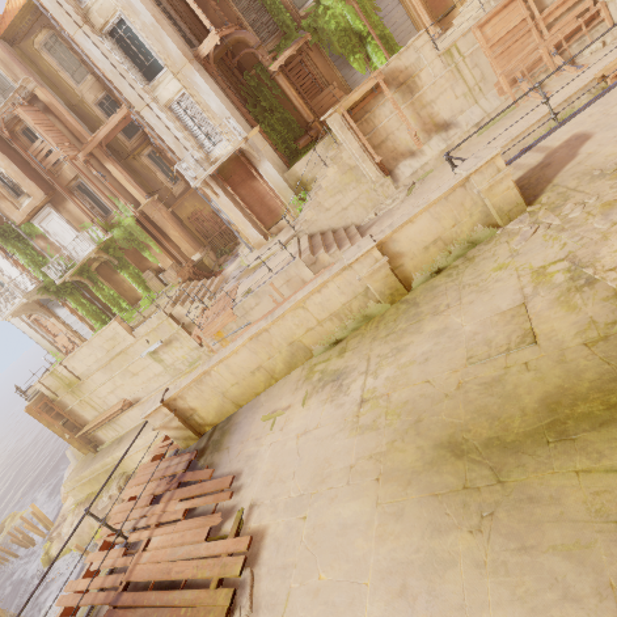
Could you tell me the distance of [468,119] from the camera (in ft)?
56.5

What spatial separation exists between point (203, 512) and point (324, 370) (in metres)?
3.03

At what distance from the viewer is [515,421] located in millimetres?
4345

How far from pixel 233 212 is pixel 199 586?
17707mm

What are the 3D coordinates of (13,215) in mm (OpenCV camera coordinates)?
(-17366, -5496, 24025)

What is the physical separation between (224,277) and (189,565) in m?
18.2

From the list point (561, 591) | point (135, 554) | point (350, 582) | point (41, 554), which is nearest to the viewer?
point (561, 591)

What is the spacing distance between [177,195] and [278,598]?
25128 millimetres

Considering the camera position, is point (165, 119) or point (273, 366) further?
point (165, 119)

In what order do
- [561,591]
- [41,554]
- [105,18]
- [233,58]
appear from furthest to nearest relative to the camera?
[41,554] > [233,58] > [105,18] > [561,591]

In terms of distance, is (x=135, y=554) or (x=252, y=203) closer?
(x=135, y=554)

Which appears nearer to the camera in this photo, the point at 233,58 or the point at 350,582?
the point at 350,582

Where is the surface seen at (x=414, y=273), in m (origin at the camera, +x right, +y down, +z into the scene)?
(1.87, -0.64, 7.51)

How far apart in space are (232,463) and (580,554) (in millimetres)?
5337

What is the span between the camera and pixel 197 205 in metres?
26.1

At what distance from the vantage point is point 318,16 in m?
19.6

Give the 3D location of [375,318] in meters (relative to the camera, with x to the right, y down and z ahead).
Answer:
(1.20, 0.18, 7.70)

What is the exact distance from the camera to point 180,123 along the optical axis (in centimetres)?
1945

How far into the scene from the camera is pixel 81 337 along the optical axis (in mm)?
28913

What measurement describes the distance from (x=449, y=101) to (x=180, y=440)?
53.6 feet

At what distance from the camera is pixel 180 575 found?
5.80 metres

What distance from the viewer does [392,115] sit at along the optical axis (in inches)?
673

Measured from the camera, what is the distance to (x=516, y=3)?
15635 mm
